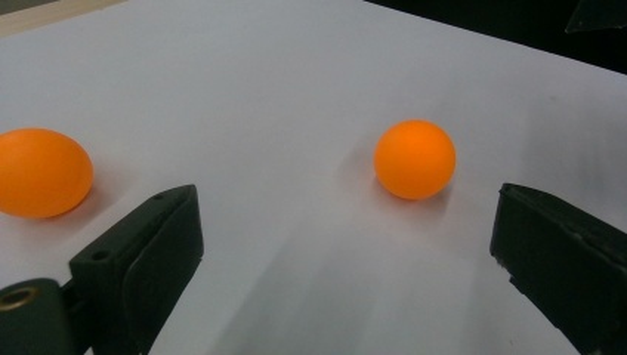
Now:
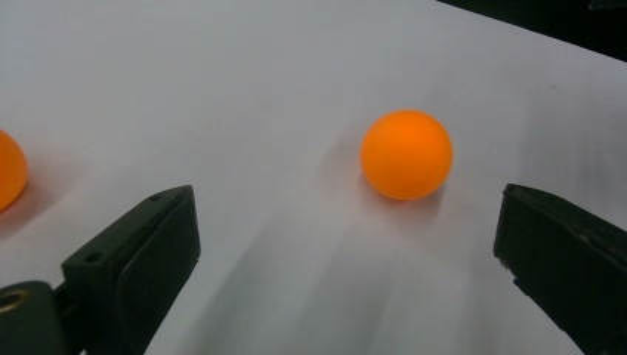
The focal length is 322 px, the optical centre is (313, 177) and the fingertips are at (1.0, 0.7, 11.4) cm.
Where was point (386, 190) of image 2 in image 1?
[398, 191]
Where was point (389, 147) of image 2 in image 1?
[399, 151]
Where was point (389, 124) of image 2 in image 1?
[399, 132]
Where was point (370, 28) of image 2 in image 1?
[380, 47]
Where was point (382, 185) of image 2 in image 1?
[394, 187]
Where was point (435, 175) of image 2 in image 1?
[440, 177]
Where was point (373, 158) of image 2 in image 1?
[385, 163]
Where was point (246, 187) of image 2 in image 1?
[272, 190]
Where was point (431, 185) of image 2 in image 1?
[437, 186]
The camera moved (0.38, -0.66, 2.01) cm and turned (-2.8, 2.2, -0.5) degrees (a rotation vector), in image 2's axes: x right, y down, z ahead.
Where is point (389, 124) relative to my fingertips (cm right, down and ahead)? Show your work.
Match in image 1: (399, 132)
Lens distortion: small
Corrected for the turn = (399, 132) rotated by (2.8, -2.2, 0.5) degrees = (387, 117)
Disparity in y = 117 - 124 = -7 px, too small to triangulate
Depth ≈ 13.4 cm
Right of the camera = (x - centre x) · depth / focal length = (389 - 313) · 13.4 / 322 = 3.2 cm
Down from the camera = (y - centre y) · depth / focal length = (124 - 177) · 13.4 / 322 = -2.2 cm
From the fingertips = (right, down, depth) - fingertips = (3.2, -2.2, 13.4) - (1.0, 0.7, 11.4) = (2.2, -2.9, 2.0) cm
Between the fingers? no
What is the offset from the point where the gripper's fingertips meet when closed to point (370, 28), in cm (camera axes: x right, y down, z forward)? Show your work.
Match in image 1: (380, 47)
Lens distortion: small
Corrected for the turn = (380, 47) rotated by (2.8, -2.2, 0.5) degrees = (370, 30)
Disparity in y = 30 - 28 = 2 px, too small to triangulate
Depth ≈ 26.0 cm
Right of the camera = (x - centre x) · depth / focal length = (370 - 313) · 26.0 / 322 = 4.6 cm
Down from the camera = (y - centre y) · depth / focal length = (28 - 177) · 26.0 / 322 = -12.0 cm
From the fingertips = (right, down, depth) - fingertips = (4.6, -12.0, 26.0) - (1.0, 0.7, 11.4) = (3.6, -12.7, 14.6) cm
Between the fingers? no
